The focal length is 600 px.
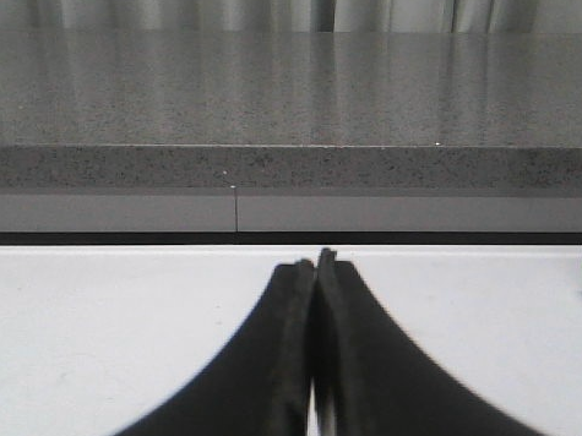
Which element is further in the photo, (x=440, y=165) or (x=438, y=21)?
(x=438, y=21)

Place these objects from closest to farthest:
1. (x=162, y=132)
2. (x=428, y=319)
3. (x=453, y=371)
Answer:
1. (x=453, y=371)
2. (x=428, y=319)
3. (x=162, y=132)

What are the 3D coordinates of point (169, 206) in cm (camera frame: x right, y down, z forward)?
(-11.0, -1.1, 55.1)

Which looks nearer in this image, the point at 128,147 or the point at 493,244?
the point at 128,147

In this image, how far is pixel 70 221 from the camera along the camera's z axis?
0.56 meters

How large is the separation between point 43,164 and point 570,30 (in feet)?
3.28

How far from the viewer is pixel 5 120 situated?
0.58 metres

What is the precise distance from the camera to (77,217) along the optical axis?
56.0 centimetres

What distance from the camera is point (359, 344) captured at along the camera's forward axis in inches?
3.37

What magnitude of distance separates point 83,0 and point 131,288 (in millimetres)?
803

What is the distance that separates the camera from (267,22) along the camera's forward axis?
3.670 feet

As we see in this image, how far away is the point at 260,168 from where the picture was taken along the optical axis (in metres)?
0.52

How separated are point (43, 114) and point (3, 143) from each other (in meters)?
0.09

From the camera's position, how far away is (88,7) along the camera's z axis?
1111 millimetres

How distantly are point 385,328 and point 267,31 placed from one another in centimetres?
109.5

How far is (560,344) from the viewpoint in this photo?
42.1cm

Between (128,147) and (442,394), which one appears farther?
(128,147)

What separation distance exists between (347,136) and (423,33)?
60.9 cm

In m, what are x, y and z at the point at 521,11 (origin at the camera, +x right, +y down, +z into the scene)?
(0.433, -0.387, 1.090)

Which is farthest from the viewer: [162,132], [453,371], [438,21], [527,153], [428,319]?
[438,21]

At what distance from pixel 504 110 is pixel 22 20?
37.40 inches

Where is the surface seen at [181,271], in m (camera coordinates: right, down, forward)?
(-0.091, 0.044, 0.516)

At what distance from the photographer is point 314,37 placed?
1.03 m
